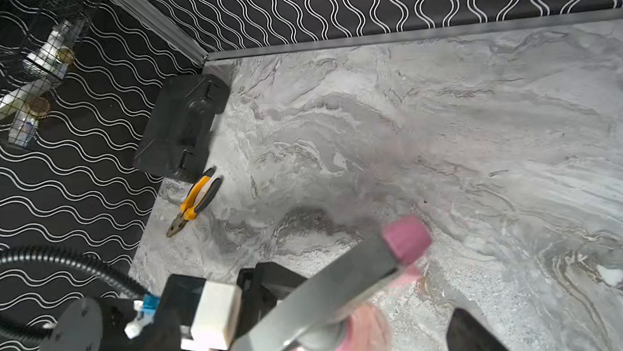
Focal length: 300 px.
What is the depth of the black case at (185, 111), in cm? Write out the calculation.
Real span ≈ 22.9 cm
Opposite edges: (164, 176), (198, 75)
Span in the image = √((198 − 164)² + (176 − 75)²) = 107 px
Distance from the camera = focal length × real span / span in the image = 300 × 22.9 / 107 = 64.2 cm
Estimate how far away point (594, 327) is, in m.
0.317
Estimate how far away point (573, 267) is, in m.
0.339
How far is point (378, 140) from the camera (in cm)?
50.5
